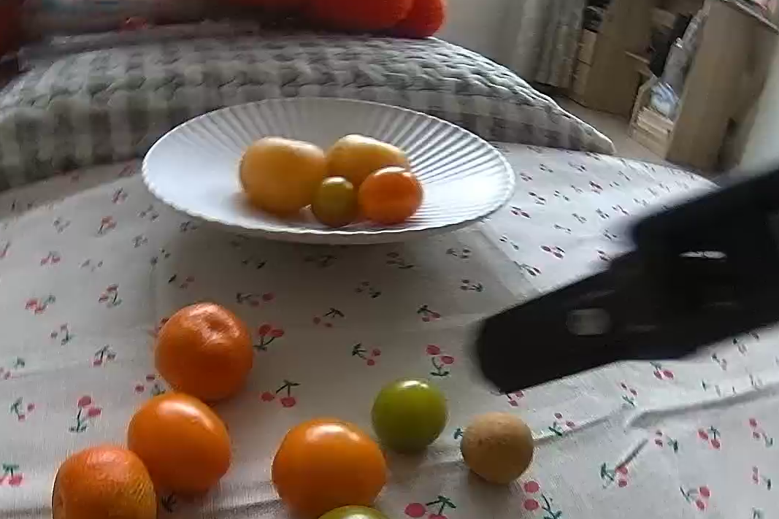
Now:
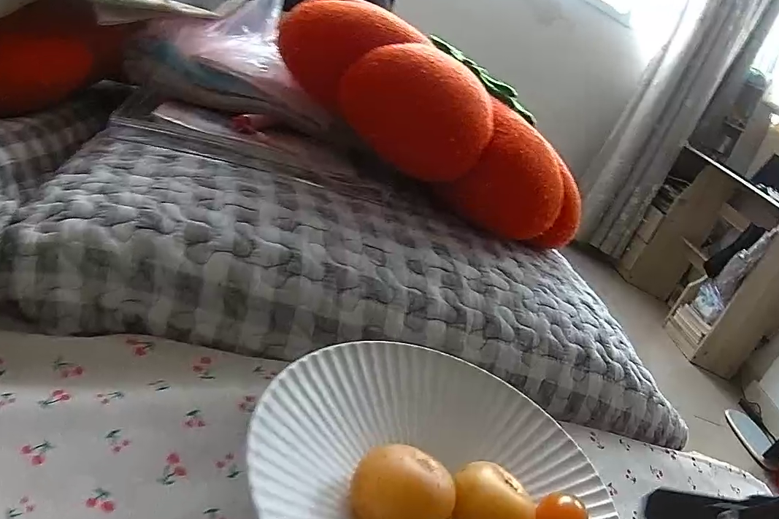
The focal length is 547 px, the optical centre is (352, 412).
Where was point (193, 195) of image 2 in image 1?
[92, 67]
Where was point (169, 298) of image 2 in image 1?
[88, 134]
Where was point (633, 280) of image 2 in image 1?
[590, 104]
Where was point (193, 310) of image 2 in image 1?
[108, 137]
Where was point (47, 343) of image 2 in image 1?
[4, 198]
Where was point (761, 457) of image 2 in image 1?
hidden
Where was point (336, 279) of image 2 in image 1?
[214, 79]
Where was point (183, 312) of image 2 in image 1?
[102, 141]
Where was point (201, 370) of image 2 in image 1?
[125, 173]
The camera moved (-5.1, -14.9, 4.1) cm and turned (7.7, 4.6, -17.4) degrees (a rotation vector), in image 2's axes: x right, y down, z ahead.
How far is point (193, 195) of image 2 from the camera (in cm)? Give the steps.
In image 1: (92, 67)
Lens distortion: too large to triangulate
Depth by eye ≈ 32.9 cm
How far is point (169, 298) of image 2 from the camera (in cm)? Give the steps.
In image 1: (88, 134)
Lens distortion: too large to triangulate
Depth by eye ≈ 31.0 cm
